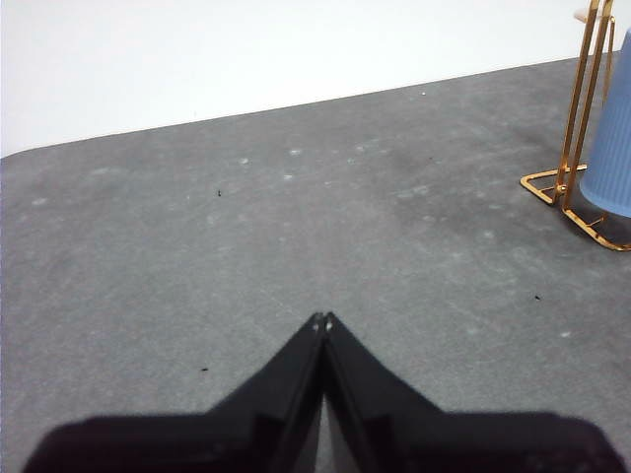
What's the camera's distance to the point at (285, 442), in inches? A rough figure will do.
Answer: 3 in.
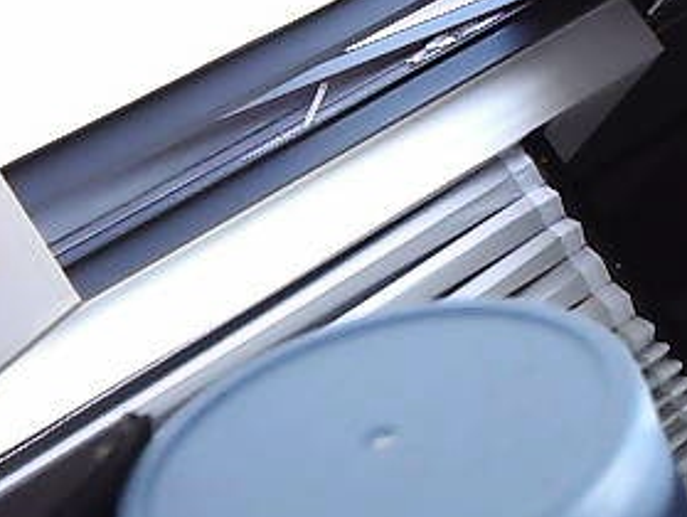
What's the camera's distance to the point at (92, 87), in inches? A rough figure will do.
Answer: 58 in.
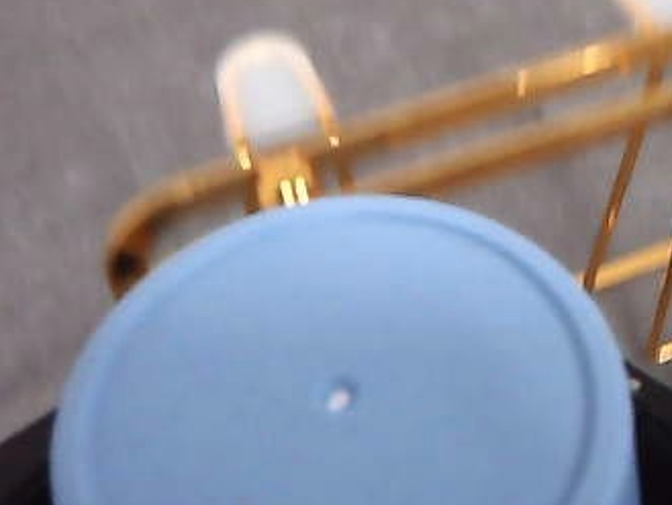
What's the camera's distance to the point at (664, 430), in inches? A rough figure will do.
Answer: 4 in.
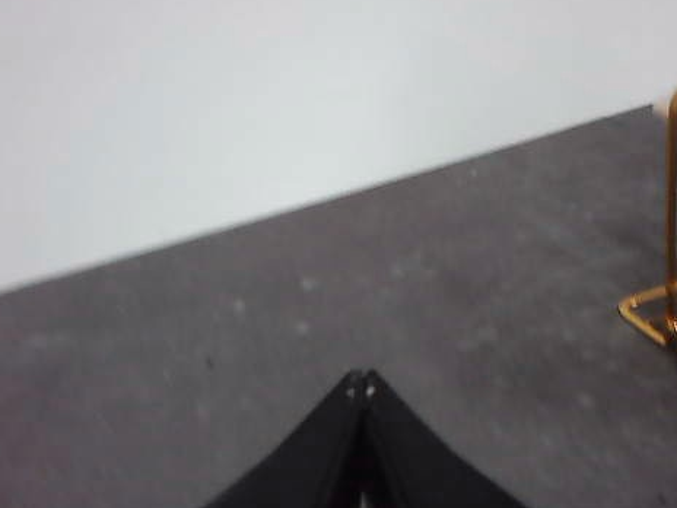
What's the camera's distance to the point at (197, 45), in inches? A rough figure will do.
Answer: 26 in.
